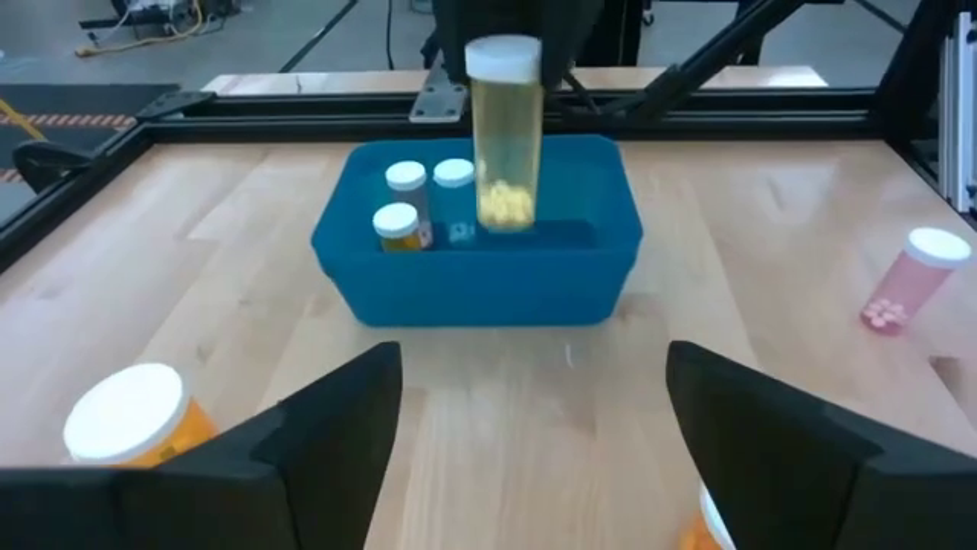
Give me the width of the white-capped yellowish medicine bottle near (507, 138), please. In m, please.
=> Approximately 0.022 meters
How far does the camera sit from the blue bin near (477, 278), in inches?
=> Approximately 10.9 inches
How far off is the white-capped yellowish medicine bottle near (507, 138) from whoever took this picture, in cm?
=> Approximately 16.0 centimeters
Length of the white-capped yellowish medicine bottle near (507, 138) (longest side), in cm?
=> Approximately 6.5 centimeters
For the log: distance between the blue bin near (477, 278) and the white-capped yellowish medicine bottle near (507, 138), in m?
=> Approximately 0.127 meters
